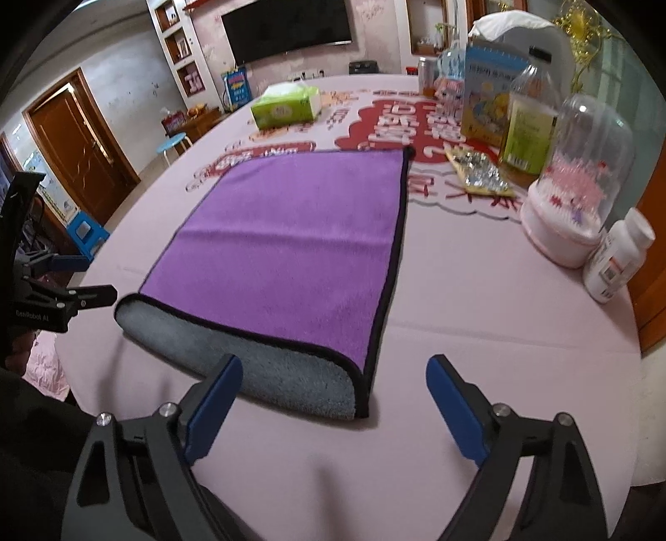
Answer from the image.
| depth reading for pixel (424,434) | 0.147 metres |
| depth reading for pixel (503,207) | 0.248 metres |
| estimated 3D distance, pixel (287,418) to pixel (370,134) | 0.427 metres |
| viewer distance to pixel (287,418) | 0.167 metres |
